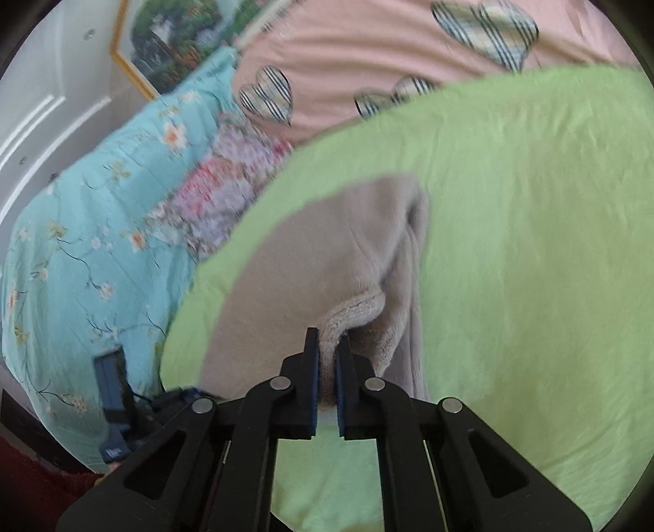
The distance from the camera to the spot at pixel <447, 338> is 16 cm.
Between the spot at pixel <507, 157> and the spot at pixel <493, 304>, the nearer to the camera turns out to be the spot at pixel <493, 304>.
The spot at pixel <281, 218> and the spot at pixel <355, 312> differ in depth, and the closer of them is the spot at pixel <355, 312>.
